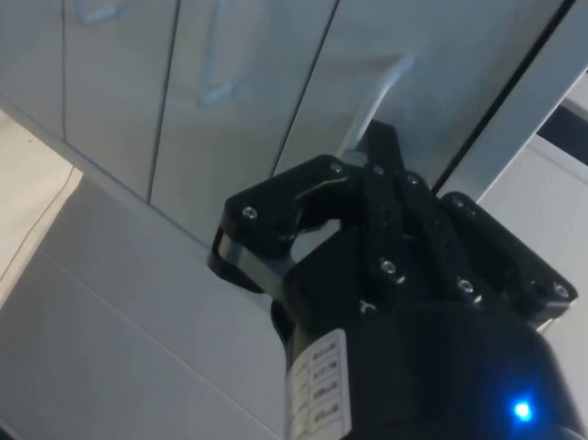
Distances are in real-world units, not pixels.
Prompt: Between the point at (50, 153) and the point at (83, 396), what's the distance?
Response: roughly 918 millimetres

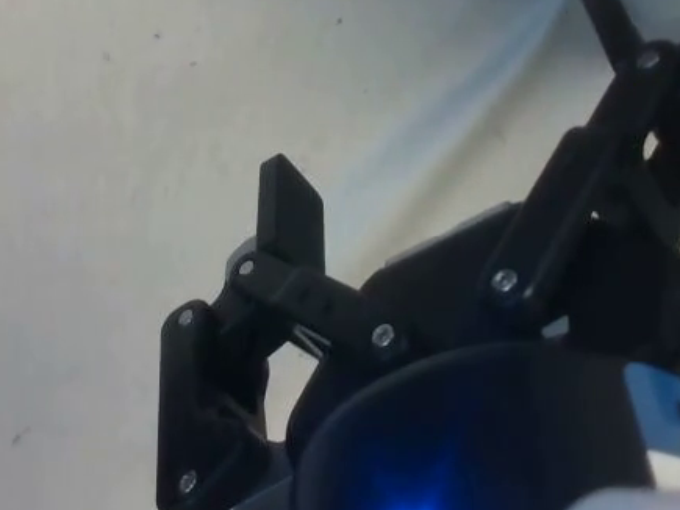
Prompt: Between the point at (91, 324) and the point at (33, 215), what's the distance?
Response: roughly 79 millimetres

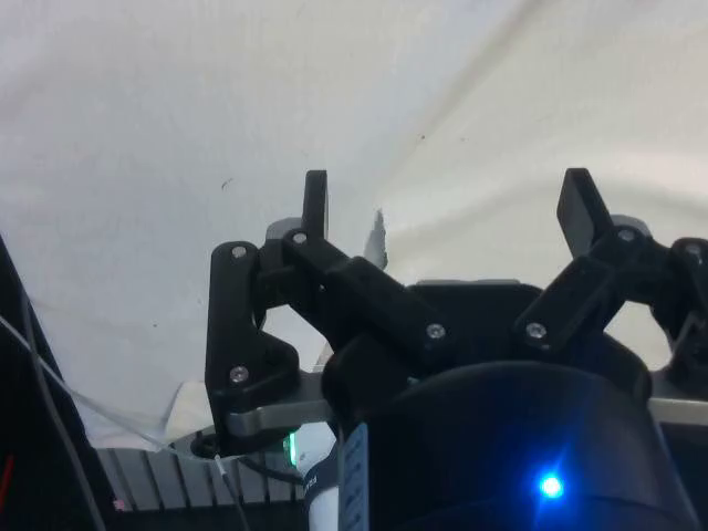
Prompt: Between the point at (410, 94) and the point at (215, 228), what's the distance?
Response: roughly 238 millimetres

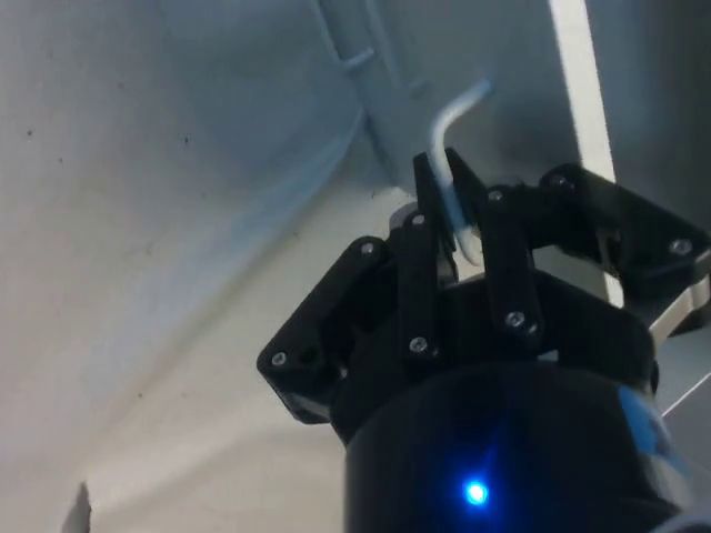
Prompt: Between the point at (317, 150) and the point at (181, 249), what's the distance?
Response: roughly 131 millimetres

